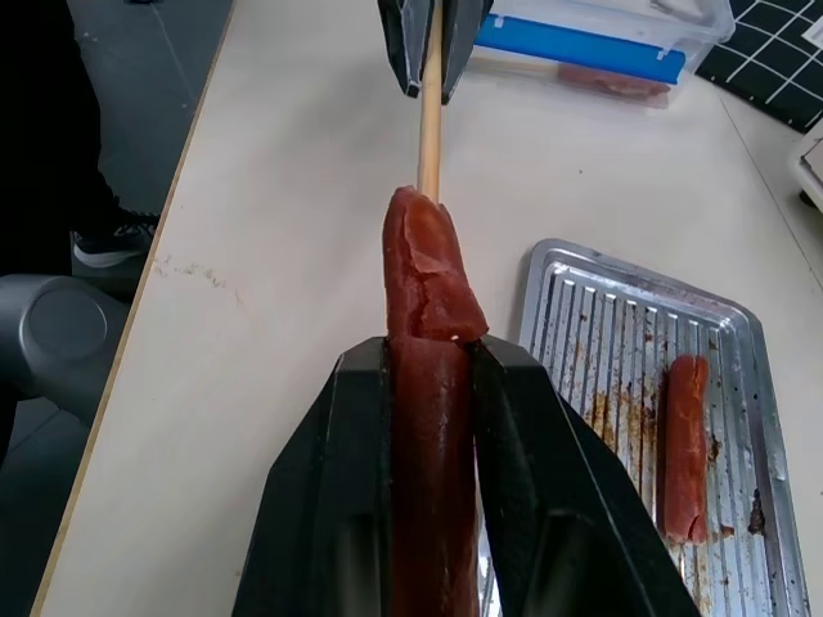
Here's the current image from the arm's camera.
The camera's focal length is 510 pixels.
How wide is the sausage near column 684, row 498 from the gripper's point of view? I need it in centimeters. 1.7 cm
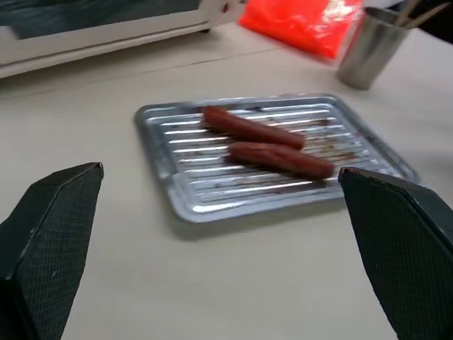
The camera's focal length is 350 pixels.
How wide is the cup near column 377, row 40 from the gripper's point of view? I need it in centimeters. 4.8 cm
